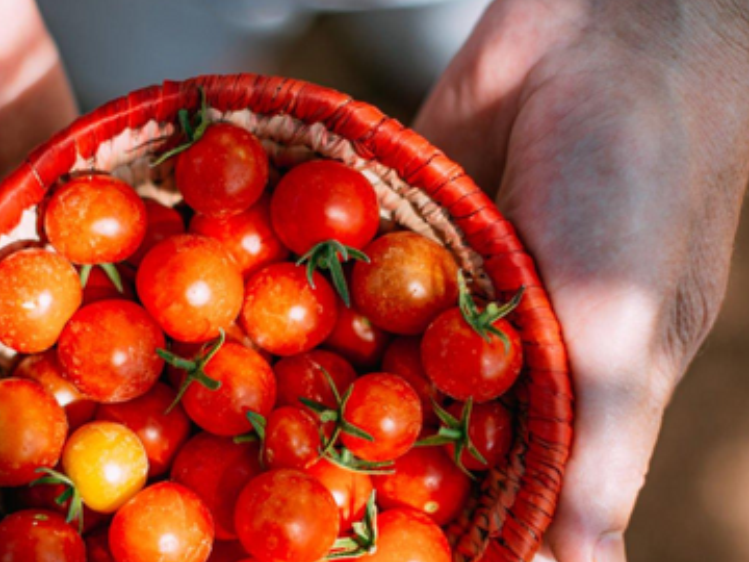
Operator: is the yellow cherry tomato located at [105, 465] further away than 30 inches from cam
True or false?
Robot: False
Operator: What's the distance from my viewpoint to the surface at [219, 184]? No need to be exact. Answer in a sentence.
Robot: In camera coordinates, the surface at [219, 184] has a depth of 14 inches.
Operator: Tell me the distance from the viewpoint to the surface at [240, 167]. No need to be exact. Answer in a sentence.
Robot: The surface at [240, 167] is at a depth of 14 inches.
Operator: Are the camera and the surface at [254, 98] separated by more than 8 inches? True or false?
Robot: True
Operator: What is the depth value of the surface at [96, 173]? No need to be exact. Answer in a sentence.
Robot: From the lens, the surface at [96, 173] is about 14 inches away.
